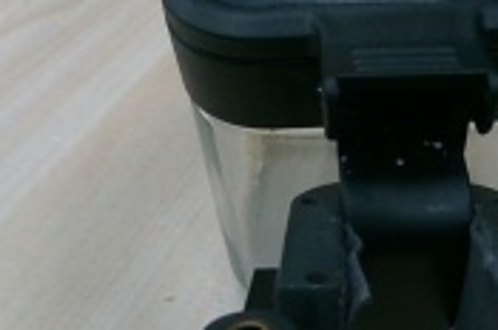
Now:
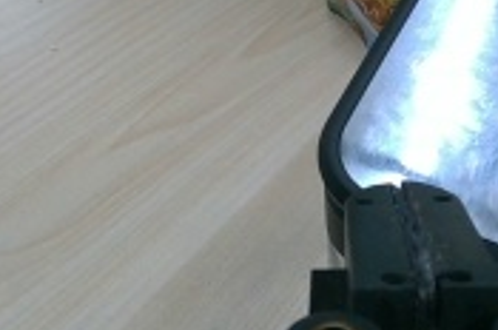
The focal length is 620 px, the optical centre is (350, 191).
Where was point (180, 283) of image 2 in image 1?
[71, 164]
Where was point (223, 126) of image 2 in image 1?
[112, 6]
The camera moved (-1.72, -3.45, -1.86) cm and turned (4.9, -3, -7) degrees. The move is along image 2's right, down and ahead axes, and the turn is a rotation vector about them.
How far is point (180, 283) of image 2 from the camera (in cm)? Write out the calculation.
Match in image 1: (71, 164)
Lens distortion: small
Without the rotation = (71, 164) rotated by (-4.9, 3, 7) degrees = (112, 186)
Disparity in y = 186 - 283 = -97 px
Pixels from centre = 186 - 191 = -5 px
Depth = (focal length · move down - pixels from centre · move ahead) / disparity = (620 · (-3.45) - (-5) · (-1.86)) / (-97) = (-2139 - 9.3) / (-97) = -2148.3 / (-97) = 22.1 cm
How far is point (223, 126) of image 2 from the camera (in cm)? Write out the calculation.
Match in image 1: (112, 6)
Lens distortion: small
Without the rotation = (112, 6) rotated by (-4.9, 3, 7) degrees = (173, 41)
Disparity in y = 41 - 126 = -85 px
Pixels from centre = 41 - 191 = -150 px
Depth = (focal length · move down - pixels from centre · move ahead) / disparity = (620 · (-3.45) - (-150) · (-1.86)) / (-85) = (-2139 - 279) / (-85) = -2418 / (-85) = 28.4 cm
